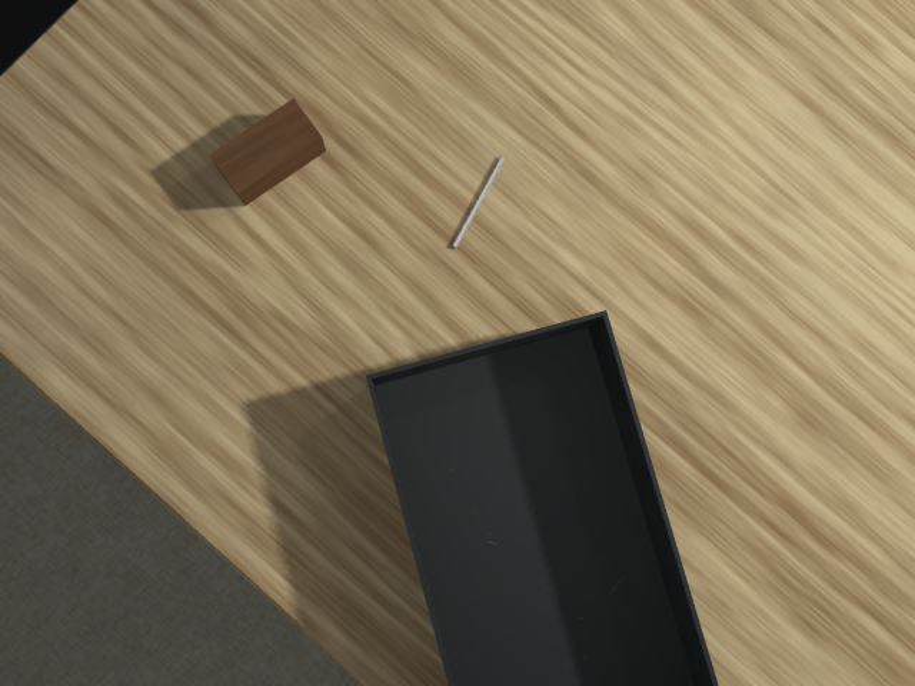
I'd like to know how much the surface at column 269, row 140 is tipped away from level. around 0°
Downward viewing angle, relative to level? around 82°
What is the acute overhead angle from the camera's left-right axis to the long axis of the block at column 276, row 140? around 36°
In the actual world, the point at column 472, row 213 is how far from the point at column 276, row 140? around 11.1 centimetres
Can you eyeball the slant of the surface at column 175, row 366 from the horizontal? around 0°
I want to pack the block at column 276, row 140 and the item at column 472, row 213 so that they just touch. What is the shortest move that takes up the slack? around 8.6 centimetres
